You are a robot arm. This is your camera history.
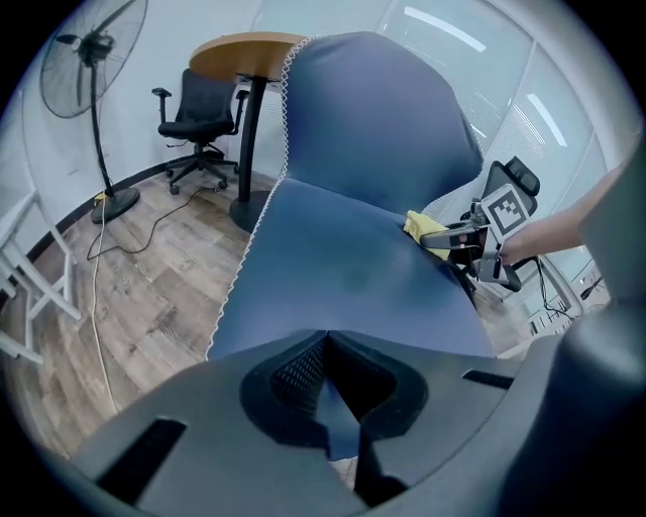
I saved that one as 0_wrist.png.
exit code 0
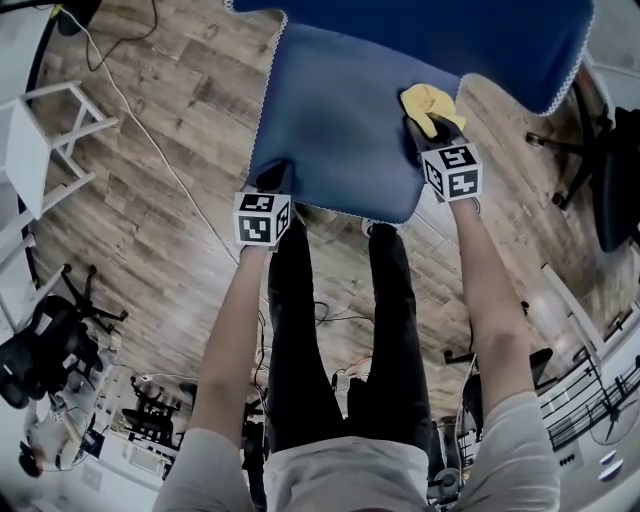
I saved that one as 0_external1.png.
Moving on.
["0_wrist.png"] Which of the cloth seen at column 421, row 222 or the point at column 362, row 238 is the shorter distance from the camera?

The nearer one is the point at column 362, row 238.

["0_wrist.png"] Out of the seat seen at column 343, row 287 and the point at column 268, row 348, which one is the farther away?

The farther one is the seat seen at column 343, row 287.

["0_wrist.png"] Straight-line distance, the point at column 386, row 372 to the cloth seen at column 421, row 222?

approx 29.6 centimeters

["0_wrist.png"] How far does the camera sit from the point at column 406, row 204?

Roughly 34.0 centimeters.

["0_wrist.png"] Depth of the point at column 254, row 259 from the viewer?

Roughly 14.6 centimeters from the viewpoint.

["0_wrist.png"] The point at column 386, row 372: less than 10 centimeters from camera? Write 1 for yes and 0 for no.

1

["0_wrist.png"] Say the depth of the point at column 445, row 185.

Depth: 29.4 centimeters.

